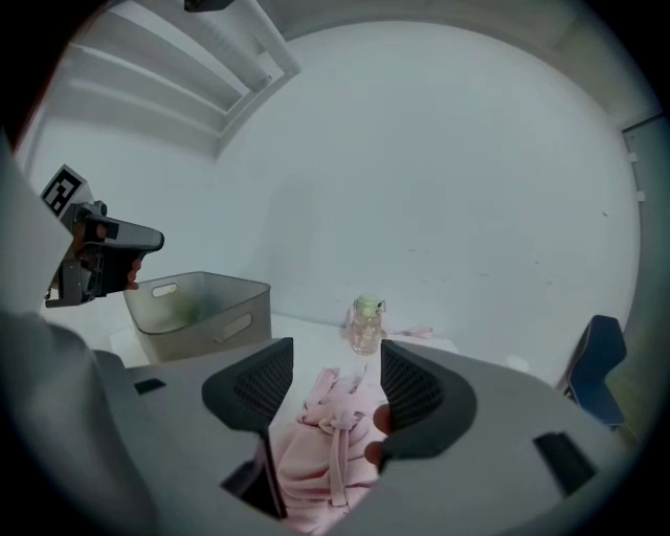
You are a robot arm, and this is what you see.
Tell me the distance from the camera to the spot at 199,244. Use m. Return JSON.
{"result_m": 0.675}

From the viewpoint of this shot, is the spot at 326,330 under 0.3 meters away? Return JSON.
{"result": false}

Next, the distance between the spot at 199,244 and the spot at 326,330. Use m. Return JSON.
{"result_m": 0.767}

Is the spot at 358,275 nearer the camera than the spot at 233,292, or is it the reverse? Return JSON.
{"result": "spot at 233,292"}

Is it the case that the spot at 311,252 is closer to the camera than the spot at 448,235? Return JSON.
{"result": false}

